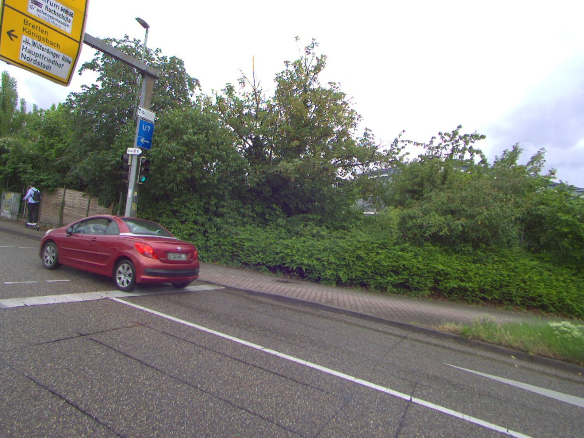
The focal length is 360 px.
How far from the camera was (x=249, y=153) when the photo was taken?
14.4 metres

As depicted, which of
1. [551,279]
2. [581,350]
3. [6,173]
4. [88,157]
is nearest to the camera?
[581,350]

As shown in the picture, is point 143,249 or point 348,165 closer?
point 143,249

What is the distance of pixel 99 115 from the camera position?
14140 mm

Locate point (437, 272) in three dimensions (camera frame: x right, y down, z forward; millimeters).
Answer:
(4653, 1642, 11657)

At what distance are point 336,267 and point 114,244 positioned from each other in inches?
276

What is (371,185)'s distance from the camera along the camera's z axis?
17379 millimetres

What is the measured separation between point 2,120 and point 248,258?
17.4m

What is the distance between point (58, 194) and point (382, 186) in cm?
1558

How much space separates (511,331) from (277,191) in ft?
31.0

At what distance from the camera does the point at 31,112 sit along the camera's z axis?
21.0 m

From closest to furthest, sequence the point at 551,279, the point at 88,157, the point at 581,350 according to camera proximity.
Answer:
the point at 581,350 < the point at 551,279 < the point at 88,157

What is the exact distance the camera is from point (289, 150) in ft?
47.3

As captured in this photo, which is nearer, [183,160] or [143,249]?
[143,249]

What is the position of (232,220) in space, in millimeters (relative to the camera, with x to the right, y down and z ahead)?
(-2123, 47, 12830)

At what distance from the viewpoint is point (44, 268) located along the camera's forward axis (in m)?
7.90

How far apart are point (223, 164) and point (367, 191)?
737cm

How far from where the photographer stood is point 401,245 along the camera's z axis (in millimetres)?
11892

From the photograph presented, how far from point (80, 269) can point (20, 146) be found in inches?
596

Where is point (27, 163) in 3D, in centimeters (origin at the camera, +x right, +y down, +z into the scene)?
(-1345, -270, 1802)

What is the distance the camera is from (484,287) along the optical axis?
457 inches

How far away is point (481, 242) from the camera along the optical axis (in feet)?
39.2

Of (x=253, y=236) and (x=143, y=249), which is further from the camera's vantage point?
(x=253, y=236)
